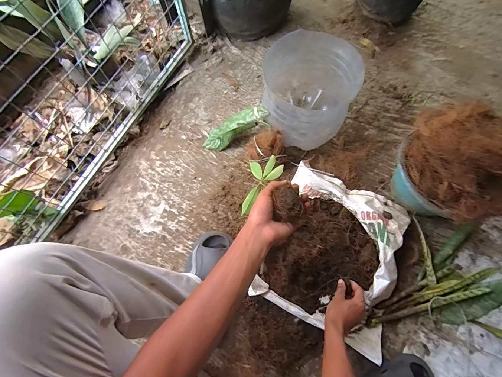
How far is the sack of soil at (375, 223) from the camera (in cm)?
68.4
